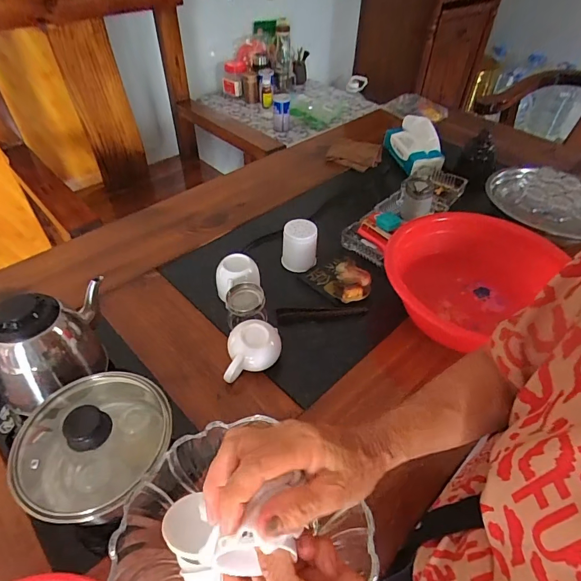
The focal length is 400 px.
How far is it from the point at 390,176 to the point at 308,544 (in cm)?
94.6

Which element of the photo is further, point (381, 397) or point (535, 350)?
point (381, 397)

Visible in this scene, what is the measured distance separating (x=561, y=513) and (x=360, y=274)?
1.664 feet

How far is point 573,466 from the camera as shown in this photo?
228 mm

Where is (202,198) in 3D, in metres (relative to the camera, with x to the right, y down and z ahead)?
(-0.201, -0.211, 0.904)

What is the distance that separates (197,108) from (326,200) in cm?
67.9

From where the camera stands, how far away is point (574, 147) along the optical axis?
5.171ft

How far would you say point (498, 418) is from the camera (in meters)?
0.34

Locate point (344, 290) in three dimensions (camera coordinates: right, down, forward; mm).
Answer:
(95, 0, 695)

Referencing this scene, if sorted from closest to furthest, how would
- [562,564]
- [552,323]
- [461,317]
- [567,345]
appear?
[562,564]
[567,345]
[552,323]
[461,317]

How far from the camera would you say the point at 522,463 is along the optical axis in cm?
26.1

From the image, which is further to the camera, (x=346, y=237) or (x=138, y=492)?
(x=346, y=237)

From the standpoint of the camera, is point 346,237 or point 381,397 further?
point 346,237

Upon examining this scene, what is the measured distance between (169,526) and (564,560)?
31.8 cm

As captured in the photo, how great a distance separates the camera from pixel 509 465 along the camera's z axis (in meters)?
0.27

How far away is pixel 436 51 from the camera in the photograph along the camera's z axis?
6.717 feet

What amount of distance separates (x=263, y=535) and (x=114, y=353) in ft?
1.69

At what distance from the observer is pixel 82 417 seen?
414 mm

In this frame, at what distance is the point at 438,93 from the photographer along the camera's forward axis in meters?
2.29

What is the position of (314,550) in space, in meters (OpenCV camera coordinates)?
(0.015, 0.171, 0.260)

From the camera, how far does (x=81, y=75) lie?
1225 millimetres

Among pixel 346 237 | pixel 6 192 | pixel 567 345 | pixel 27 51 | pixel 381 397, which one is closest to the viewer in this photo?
pixel 567 345

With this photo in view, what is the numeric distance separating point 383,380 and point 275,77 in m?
1.45
